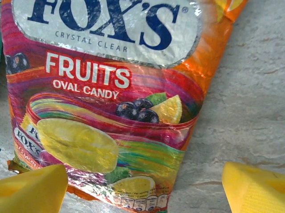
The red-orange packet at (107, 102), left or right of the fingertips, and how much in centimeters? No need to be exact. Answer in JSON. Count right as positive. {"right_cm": -2}
